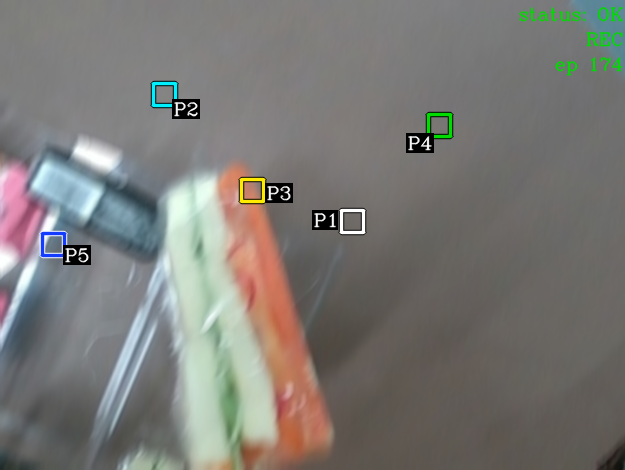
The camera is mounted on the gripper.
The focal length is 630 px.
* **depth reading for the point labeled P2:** 45.8 cm
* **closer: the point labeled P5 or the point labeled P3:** the point labeled P3
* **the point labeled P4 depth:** 49.8 cm
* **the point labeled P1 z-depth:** 48.5 cm
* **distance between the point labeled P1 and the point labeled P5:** 22.2 cm
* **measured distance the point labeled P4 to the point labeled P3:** 24.1 cm
